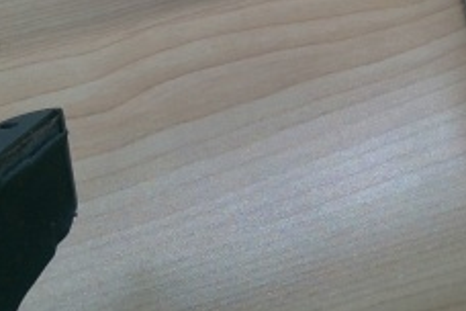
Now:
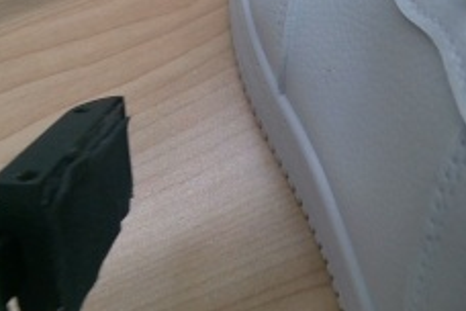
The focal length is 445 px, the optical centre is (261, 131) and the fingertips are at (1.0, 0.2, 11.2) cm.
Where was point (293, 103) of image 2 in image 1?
out of view
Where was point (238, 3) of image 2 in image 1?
out of view
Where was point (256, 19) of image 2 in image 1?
out of view
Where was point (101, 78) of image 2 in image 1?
[347, 56]
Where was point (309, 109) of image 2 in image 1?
out of view
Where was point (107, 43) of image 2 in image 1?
[349, 25]
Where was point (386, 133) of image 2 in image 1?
out of view
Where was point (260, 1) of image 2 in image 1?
out of view
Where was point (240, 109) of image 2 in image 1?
out of view
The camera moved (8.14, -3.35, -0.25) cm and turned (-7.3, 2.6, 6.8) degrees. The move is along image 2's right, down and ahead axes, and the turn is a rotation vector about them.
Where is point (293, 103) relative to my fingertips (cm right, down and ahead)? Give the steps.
Match in image 1: out of view, so can't triangulate
Depth by eye ≈ 12.7 cm
Right of the camera = (x − centre x) × depth ÷ focal length = (293 − 261) × 12.7 ÷ 445 = 0.9 cm
Down from the camera = (y − centre y) × depth ÷ focal length = (103 − 131) × 12.7 ÷ 445 = -0.8 cm
Offset = (right, down, depth) − fingertips = (0.9, -0.8, 12.7) − (1.0, 0.2, 11.2) = (-0.1, -1.0, 1.5) cm
If I closed now, would that point be between the fingertips? no
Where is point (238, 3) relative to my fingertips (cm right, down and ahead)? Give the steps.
Match in image 1: out of view, so can't triangulate
Depth by eye ≈ 15.4 cm
Right of the camera = (x − centre x) × depth ÷ focal length = (238 − 261) × 15.4 ÷ 445 = -0.8 cm
Down from the camera = (y − centre y) × depth ÷ focal length = (3 − 131) × 15.4 ÷ 445 = -4.4 cm
Offset = (right, down, depth) − fingertips = (-0.8, -4.4, 15.4) − (1.0, 0.2, 11.2) = (-1.8, -4.6, 4.2) cm
If I closed now, would that point be between the fingertips? no
